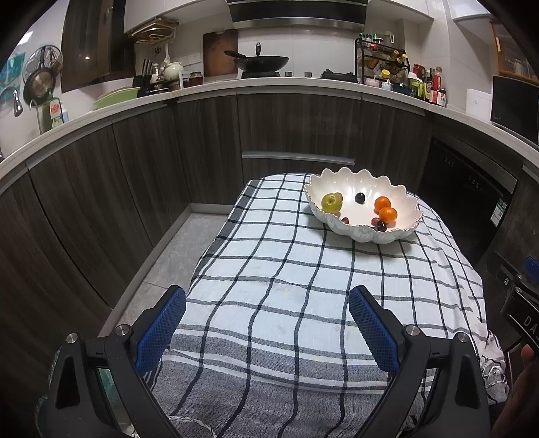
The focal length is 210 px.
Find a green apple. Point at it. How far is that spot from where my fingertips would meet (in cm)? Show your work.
Where the fingertips would meet: pixel (266, 283), depth ≈ 13.1 cm
Green apple: pixel (330, 203), depth ≈ 44.2 cm
Forward = object depth - fingertip depth = 44.2 - 13.1 = 31.1 cm
Right of the fingertips ≈ 14.2 cm
Down from the fingertips ≈ -9.3 cm
Total distance = sqrt(forward^2 + right^2 + down^2) = sqrt(31.1^2 + 14.2^2 + (-9.3)^2) = 35.4 cm
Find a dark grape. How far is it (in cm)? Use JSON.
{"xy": [359, 198], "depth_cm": 49.9}
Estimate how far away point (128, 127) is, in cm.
65.2
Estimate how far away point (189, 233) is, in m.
1.205
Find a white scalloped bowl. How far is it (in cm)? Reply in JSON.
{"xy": [371, 236], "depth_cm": 34.3}
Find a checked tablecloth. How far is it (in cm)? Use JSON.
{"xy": [286, 270], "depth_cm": 35.0}
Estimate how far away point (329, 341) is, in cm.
24.1
